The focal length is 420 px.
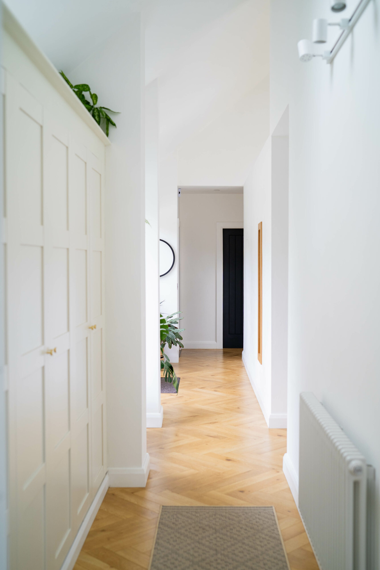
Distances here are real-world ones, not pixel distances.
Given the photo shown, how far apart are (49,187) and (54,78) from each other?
0.39 m

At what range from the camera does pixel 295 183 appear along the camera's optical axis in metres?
2.43

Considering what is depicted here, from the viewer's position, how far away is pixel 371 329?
128 centimetres

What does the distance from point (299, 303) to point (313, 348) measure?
37 cm

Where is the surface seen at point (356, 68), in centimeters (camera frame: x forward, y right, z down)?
(140, 55, -72)

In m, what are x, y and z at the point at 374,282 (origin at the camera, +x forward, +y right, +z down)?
(1.26, 0.55, -0.01)

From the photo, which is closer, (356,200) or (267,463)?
(356,200)

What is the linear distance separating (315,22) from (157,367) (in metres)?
2.62

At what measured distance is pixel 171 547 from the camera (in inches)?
76.7

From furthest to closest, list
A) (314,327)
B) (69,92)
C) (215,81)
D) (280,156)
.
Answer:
(215,81) → (280,156) → (314,327) → (69,92)

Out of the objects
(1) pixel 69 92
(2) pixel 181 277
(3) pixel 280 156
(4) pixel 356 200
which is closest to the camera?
(4) pixel 356 200

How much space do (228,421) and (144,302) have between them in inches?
62.2

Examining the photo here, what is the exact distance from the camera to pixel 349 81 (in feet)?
4.85

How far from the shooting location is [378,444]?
1.23 m

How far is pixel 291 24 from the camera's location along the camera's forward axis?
255 cm

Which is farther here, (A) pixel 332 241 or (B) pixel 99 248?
(B) pixel 99 248

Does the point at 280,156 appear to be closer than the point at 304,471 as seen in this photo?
No

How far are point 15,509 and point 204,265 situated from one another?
18.9 ft

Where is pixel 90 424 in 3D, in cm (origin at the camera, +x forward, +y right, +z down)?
(209, -49, 69)

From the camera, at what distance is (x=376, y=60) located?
1.24 m

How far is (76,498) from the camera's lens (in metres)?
1.85

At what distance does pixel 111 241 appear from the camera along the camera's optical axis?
2.43m

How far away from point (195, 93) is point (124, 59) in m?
2.00
